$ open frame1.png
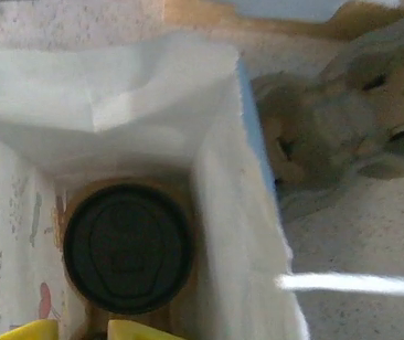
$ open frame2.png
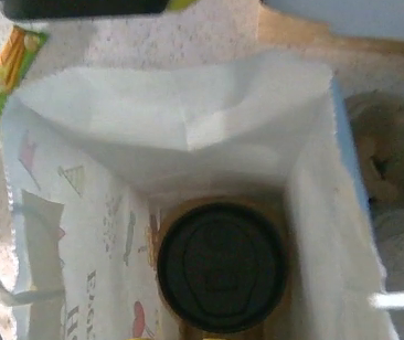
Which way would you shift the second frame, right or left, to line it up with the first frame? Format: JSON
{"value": "left"}
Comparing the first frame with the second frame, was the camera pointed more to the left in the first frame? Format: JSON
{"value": "no"}
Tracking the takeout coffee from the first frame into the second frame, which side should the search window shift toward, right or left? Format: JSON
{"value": "right"}
